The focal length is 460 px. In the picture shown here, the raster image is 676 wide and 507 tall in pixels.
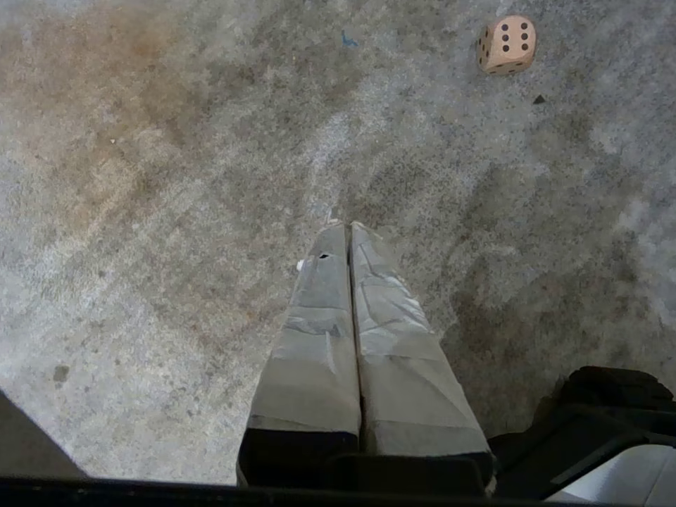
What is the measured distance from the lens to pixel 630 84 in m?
0.588

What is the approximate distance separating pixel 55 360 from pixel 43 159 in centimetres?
25.7

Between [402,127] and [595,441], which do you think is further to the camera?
[402,127]

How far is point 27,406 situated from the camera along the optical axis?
21.84 inches

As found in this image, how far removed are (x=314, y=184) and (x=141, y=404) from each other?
1.173 feet

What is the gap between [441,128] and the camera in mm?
577

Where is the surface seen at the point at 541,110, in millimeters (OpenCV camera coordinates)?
(248, -175, 583)

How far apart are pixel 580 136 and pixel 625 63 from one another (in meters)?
0.104

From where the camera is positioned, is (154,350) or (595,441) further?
(154,350)

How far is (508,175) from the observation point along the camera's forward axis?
58.2 centimetres

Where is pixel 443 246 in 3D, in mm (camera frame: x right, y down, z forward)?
(130, -8, 580)

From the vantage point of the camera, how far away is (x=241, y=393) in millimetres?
570

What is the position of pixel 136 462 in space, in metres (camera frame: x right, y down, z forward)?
(-0.262, 0.271, 0.565)

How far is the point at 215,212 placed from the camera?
0.563 metres

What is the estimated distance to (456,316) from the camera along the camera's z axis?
58.4 centimetres

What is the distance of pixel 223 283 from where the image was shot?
1.855ft

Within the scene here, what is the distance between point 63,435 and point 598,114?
78.9cm

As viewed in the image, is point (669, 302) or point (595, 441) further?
point (669, 302)

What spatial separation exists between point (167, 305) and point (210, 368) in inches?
3.81

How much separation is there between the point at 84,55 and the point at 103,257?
0.254 m

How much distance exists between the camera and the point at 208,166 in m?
0.561
